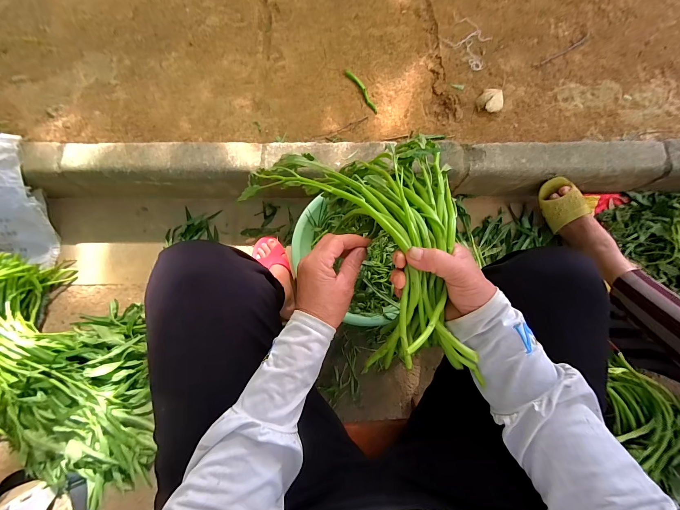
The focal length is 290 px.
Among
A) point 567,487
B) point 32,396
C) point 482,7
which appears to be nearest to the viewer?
point 567,487

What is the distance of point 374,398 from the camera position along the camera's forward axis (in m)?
0.701

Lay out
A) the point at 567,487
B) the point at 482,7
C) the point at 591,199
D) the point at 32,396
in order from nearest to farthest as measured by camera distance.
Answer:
the point at 567,487
the point at 32,396
the point at 591,199
the point at 482,7

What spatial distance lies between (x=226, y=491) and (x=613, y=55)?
4.545 feet

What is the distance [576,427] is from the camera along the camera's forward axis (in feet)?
0.831

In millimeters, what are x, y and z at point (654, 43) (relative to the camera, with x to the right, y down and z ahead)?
(973, -654, 908)

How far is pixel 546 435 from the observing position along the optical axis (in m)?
0.254

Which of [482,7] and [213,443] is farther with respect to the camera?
[482,7]

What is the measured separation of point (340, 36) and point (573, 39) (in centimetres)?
72.0

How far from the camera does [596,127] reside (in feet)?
2.707

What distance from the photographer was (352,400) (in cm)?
70.8

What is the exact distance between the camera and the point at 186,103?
844mm

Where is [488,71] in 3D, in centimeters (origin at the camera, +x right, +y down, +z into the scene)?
(44.1, -54.5, 86.9)

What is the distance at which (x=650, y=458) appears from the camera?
0.577m

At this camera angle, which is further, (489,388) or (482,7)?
(482,7)

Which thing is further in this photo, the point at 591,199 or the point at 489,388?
the point at 591,199

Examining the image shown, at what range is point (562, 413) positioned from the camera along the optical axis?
258 mm

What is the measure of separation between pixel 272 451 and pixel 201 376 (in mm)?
100

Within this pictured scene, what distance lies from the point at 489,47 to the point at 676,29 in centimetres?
61.4

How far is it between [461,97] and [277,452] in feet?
3.114

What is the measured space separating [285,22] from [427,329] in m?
1.061

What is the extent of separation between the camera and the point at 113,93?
0.841 meters

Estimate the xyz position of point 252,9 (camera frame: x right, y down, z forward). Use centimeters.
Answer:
(-28.0, -78.2, 93.3)
